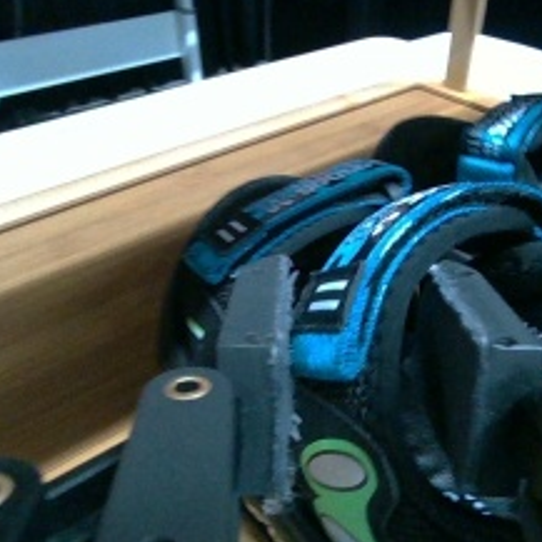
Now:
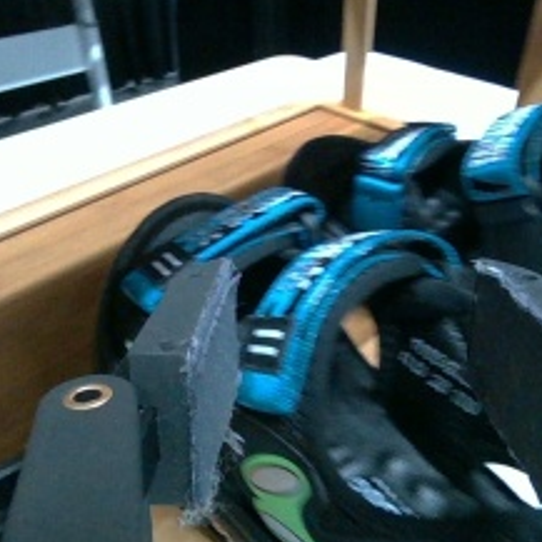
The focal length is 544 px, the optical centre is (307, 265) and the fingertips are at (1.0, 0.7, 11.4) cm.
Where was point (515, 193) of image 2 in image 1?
out of view
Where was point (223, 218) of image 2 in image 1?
[298, 187]
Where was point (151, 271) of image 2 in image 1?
[215, 239]
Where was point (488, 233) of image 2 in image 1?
out of view
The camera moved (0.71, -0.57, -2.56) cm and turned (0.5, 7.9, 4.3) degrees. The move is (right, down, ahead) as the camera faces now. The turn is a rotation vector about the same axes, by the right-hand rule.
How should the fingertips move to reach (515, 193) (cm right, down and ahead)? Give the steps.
Same point in image 1: out of view, so can't triangulate
Estimated depth: about 17.3 cm
Right of the camera = (x - centre x) * depth / focal length = (515 - 307) * 17.3 / 544 = 6.6 cm
Down from the camera = (y - centre y) * depth / focal length = (193 - 265) * 17.3 / 544 = -2.3 cm
From the fingertips = (right, down, depth) - fingertips = (6.6, -2.3, 17.3) - (1.0, 0.7, 11.4) = (5.6, -3.0, 5.9) cm
Between the fingers? no
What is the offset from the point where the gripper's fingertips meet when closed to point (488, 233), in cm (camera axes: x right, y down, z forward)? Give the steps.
Same point in image 1: out of view, so can't triangulate
Estimated depth: about 18.3 cm
Right of the camera = (x - centre x) * depth / focal length = (488 - 307) * 18.3 / 544 = 6.1 cm
Down from the camera = (y - centre y) * depth / focal length = (233 - 265) * 18.3 / 544 = -1.1 cm
From the fingertips = (right, down, depth) - fingertips = (6.1, -1.1, 18.3) - (1.0, 0.7, 11.4) = (5.1, -1.8, 6.9) cm
Between the fingers? no
